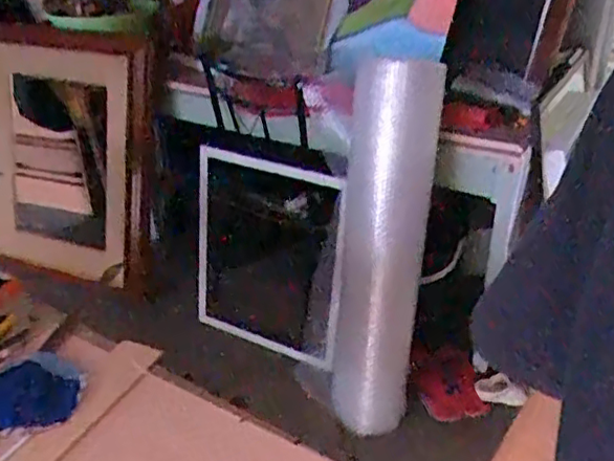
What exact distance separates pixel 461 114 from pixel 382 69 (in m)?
0.255

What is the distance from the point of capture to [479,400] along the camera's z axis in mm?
1887

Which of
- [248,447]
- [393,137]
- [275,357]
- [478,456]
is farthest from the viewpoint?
[275,357]

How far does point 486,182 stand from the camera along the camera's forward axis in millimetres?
1744

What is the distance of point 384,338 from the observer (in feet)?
5.730

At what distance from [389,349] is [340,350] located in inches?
9.51

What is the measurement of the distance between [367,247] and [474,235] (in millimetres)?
299

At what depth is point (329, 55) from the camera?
2.072 m

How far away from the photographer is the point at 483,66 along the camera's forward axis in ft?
6.017

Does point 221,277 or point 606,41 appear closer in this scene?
point 221,277

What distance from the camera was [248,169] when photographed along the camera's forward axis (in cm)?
205.8

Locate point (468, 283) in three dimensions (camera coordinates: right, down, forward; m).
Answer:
(0.453, 0.148, 1.836)

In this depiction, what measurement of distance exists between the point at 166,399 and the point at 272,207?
3.959 feet

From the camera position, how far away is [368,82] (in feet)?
6.219

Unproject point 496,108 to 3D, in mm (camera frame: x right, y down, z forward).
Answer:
(515, -333, 1790)

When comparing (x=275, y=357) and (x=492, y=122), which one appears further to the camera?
(x=275, y=357)

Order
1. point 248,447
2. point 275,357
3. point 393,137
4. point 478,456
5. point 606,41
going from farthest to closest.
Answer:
point 606,41 → point 275,357 → point 478,456 → point 393,137 → point 248,447

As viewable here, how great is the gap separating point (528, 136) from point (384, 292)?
0.575m

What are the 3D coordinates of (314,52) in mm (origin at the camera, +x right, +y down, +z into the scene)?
(27, -608, 2250)

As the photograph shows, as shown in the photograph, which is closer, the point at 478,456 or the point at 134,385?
the point at 134,385

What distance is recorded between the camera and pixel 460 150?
1713 mm

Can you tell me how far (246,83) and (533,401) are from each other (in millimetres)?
1591

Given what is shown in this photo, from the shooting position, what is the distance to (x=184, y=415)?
0.890m
